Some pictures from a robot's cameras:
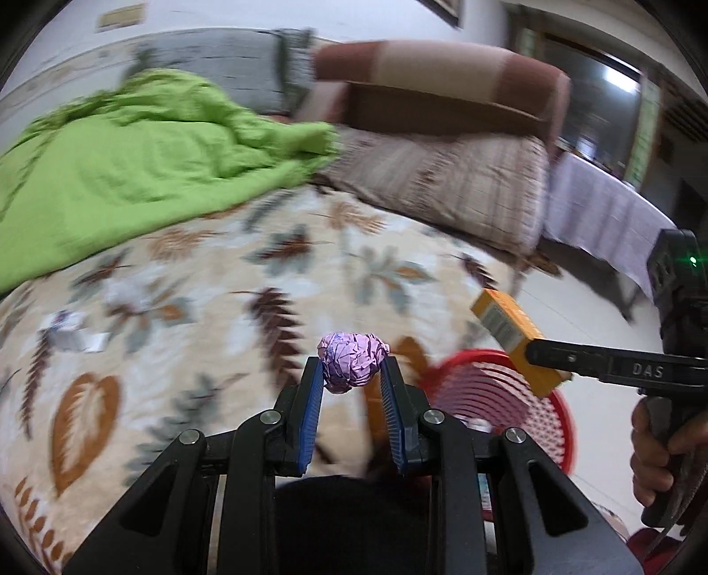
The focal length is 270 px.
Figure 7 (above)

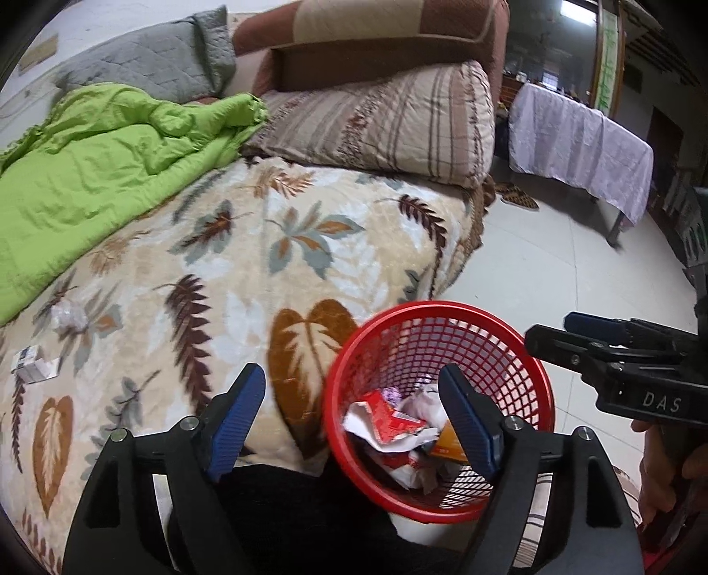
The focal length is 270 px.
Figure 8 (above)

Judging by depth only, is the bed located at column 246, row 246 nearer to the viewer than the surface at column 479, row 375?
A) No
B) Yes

A)

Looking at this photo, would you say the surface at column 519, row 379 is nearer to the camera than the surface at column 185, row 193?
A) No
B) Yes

B)

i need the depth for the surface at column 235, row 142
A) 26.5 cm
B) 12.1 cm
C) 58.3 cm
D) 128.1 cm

C)

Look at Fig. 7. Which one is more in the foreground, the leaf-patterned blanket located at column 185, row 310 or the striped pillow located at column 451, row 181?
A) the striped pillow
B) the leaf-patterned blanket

B)

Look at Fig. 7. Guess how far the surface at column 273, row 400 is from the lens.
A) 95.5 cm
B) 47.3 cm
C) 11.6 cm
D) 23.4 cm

D)

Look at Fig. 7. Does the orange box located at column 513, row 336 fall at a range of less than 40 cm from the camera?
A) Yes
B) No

A)

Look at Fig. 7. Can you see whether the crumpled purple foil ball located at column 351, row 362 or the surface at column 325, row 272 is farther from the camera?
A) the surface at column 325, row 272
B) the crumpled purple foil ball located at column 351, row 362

A)

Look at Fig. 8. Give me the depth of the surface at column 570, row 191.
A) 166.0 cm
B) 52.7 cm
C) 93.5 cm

A)

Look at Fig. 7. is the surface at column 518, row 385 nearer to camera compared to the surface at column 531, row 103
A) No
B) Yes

B)

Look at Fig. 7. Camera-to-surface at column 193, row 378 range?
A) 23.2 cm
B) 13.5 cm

A)

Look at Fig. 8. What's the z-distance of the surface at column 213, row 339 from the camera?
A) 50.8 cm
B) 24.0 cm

B)

